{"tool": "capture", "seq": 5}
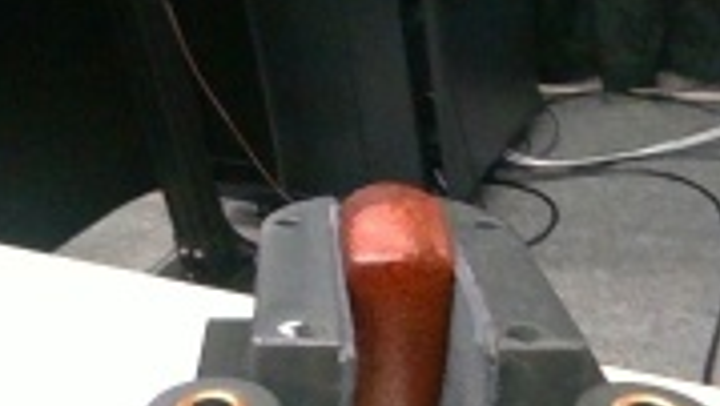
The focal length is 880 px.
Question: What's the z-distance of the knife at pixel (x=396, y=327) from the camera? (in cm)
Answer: 9.1

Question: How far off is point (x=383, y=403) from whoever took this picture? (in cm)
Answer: 9.5

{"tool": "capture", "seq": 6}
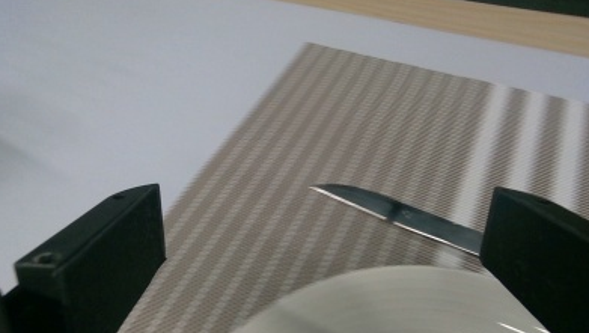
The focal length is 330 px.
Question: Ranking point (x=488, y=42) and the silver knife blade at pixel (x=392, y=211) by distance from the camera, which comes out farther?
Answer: point (x=488, y=42)

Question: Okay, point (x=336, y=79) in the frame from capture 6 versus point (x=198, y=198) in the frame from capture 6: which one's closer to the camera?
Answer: point (x=198, y=198) in the frame from capture 6

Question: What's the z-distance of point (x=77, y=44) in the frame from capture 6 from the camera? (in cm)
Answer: 33.1

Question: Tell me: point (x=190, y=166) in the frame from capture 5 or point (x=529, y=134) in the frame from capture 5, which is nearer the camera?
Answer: point (x=190, y=166) in the frame from capture 5

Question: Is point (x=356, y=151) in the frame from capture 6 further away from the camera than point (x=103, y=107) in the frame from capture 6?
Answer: no

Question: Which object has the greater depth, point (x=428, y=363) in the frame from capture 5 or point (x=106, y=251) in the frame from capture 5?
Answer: point (x=106, y=251) in the frame from capture 5

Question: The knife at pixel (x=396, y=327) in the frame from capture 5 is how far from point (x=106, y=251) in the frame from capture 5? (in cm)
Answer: 162.9

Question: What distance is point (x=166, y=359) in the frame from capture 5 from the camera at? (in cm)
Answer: 46.3

